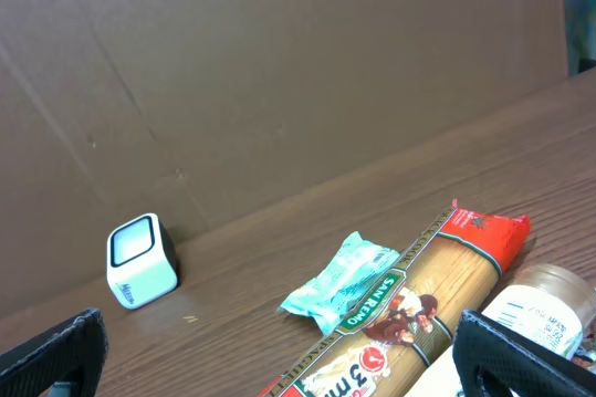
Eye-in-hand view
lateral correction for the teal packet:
1.7 inches to the right.
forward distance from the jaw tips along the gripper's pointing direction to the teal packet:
7.9 inches.
